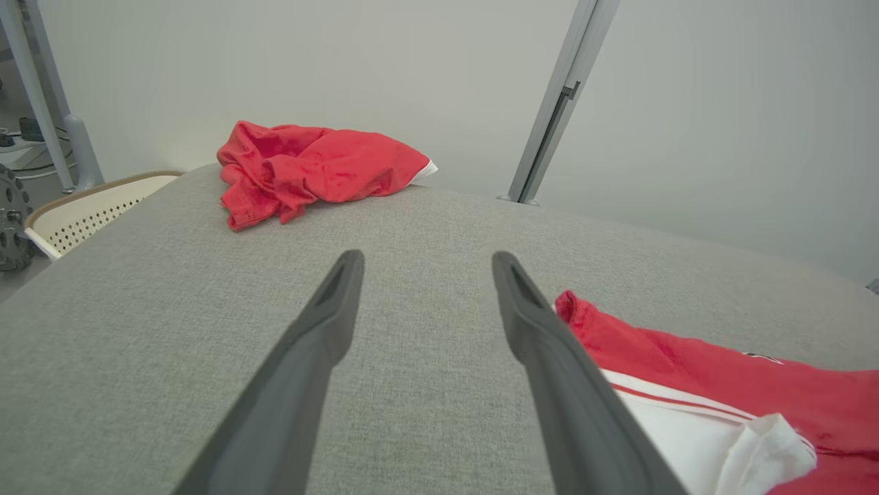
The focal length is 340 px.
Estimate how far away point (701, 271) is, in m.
0.40
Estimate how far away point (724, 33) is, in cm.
58.1
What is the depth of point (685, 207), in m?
0.78
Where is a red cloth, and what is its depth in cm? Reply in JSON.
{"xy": [294, 166], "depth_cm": 33.9}
